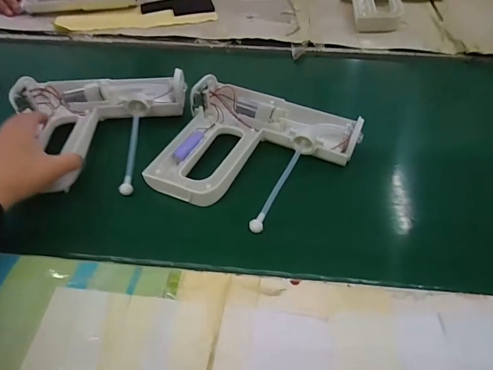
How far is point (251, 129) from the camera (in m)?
0.397
